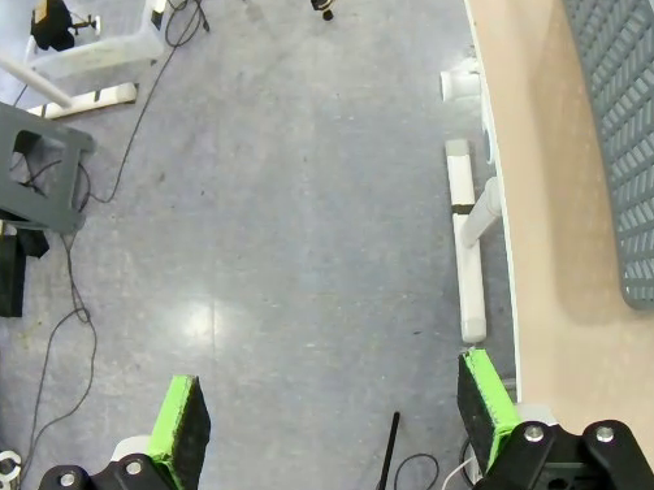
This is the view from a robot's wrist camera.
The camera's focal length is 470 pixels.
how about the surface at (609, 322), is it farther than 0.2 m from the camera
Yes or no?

yes

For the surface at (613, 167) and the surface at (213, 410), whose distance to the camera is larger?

the surface at (213, 410)

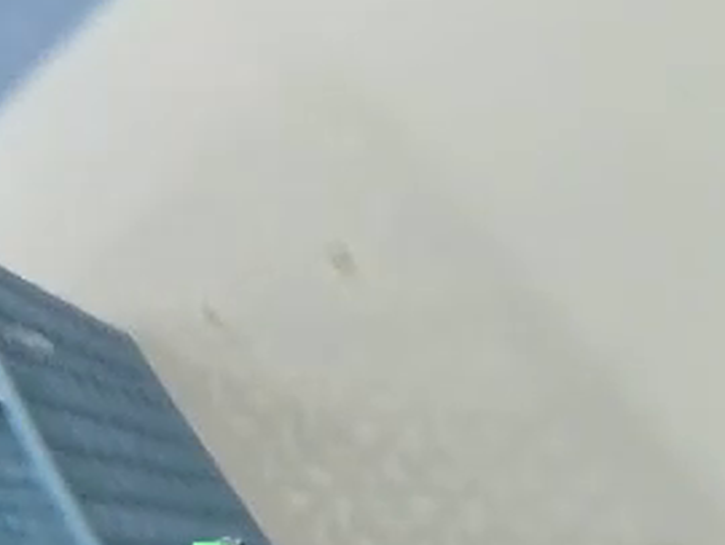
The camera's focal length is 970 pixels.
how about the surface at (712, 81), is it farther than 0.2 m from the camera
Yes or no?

yes

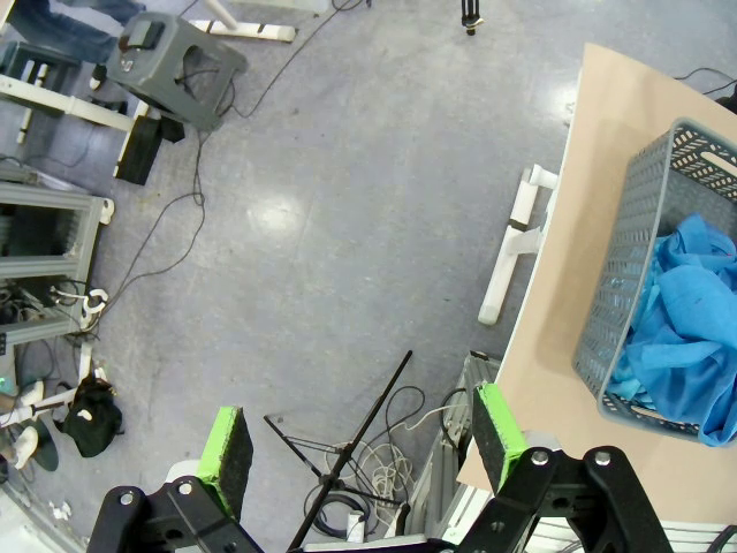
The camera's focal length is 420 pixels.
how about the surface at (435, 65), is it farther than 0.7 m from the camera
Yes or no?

yes

